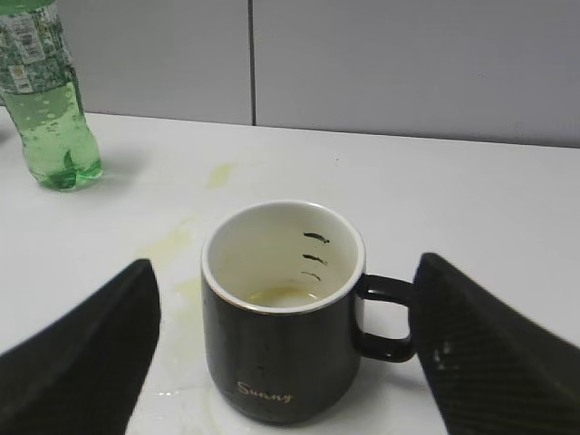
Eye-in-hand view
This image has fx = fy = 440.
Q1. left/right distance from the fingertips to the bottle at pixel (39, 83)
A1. 7.1 inches to the left

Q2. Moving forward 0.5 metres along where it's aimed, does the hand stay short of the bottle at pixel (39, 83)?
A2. Nope

